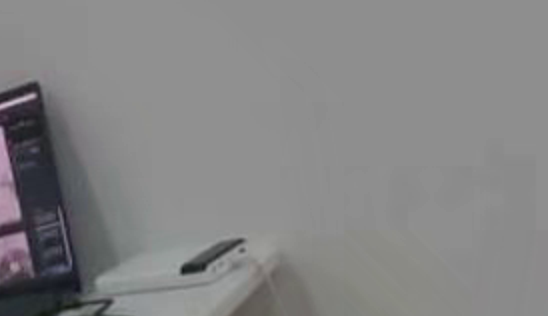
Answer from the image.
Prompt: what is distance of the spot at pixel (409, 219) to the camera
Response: 67.1 centimetres

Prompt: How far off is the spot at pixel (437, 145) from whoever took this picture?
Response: 64.9 centimetres

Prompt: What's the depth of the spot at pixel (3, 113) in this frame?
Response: 81.0 centimetres

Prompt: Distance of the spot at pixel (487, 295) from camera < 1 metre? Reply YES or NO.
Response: YES

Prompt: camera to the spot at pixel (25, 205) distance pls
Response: 80.6 centimetres

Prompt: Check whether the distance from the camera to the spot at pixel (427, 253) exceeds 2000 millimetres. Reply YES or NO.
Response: NO

